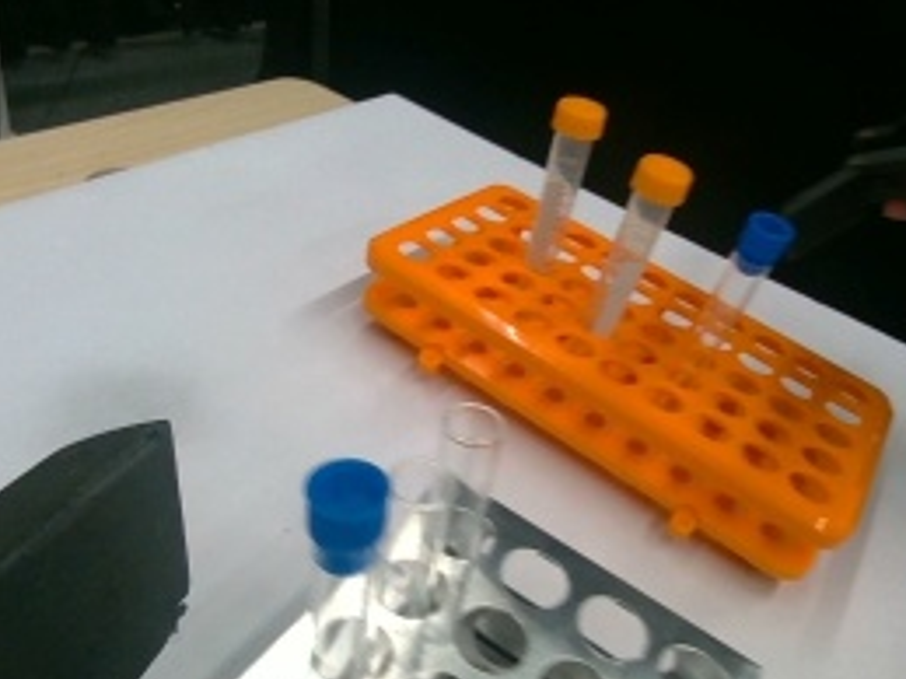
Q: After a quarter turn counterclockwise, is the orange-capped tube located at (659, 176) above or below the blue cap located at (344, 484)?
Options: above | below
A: above
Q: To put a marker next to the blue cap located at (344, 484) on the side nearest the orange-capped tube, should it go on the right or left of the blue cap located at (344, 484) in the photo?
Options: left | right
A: right
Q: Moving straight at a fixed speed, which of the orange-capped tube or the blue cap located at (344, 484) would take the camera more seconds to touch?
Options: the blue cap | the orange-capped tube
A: the orange-capped tube
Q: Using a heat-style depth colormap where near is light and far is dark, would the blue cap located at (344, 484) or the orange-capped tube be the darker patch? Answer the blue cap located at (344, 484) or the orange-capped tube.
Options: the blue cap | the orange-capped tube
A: the orange-capped tube
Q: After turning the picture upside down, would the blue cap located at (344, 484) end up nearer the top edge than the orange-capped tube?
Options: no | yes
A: yes
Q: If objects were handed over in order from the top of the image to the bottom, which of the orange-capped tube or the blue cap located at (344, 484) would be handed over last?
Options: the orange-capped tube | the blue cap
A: the blue cap
